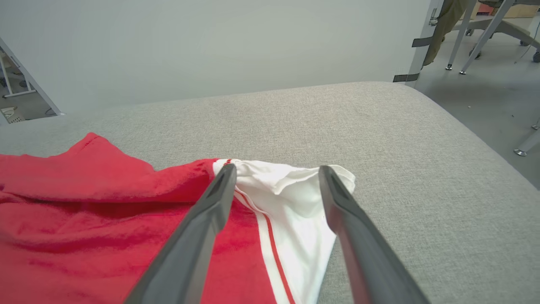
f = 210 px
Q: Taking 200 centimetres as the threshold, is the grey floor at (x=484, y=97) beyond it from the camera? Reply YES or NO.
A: NO.
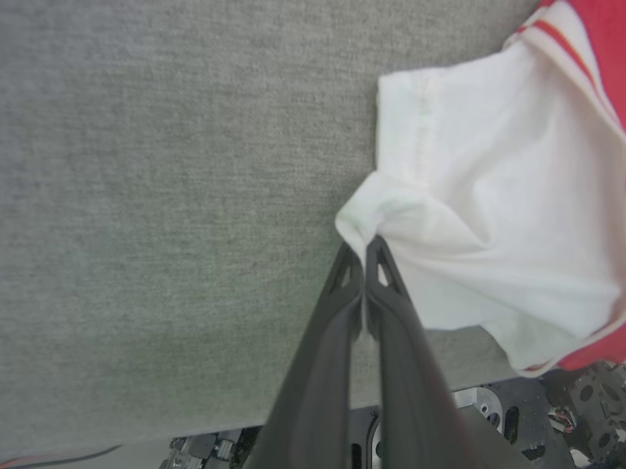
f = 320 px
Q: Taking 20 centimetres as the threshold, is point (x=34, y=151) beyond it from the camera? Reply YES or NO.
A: NO.
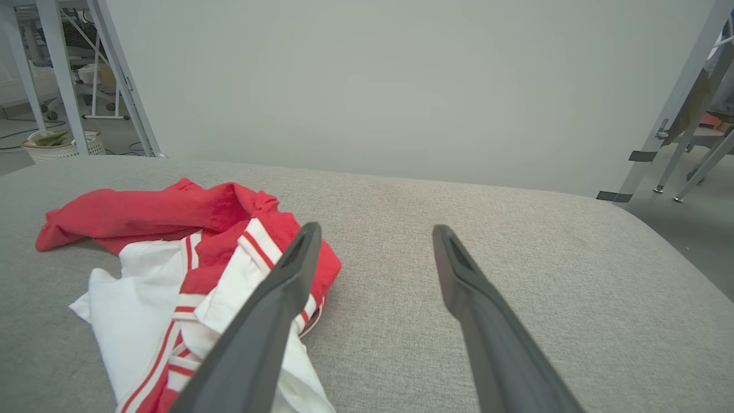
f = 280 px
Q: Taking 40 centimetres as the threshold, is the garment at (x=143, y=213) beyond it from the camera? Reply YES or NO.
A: NO.
